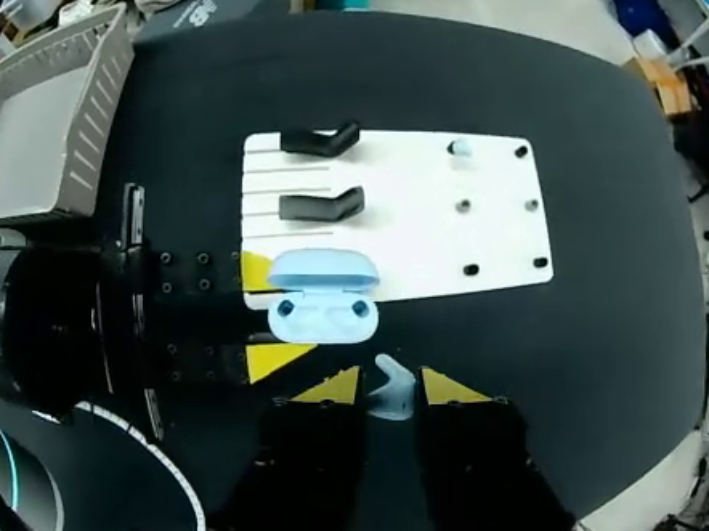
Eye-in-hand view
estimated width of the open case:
39 mm
